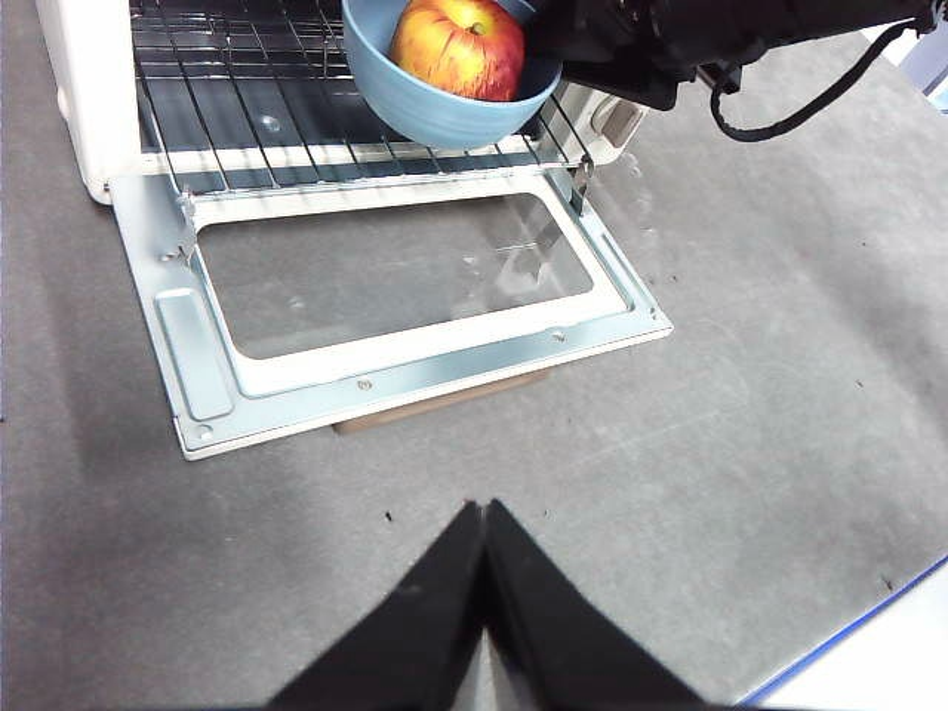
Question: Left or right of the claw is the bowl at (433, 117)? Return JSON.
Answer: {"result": "left"}

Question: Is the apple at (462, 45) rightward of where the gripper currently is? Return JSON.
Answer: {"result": false}

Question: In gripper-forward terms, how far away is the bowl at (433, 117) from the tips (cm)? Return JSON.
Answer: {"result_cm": 25.9}

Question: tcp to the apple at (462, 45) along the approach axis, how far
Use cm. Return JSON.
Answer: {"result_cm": 26.6}

